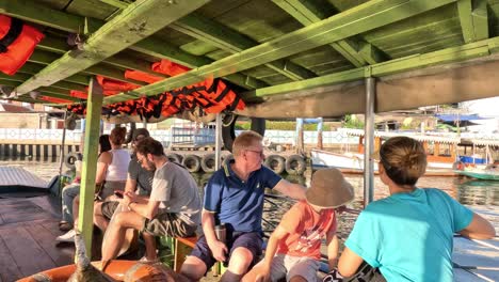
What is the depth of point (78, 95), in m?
5.350
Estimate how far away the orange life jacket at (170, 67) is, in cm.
338.2
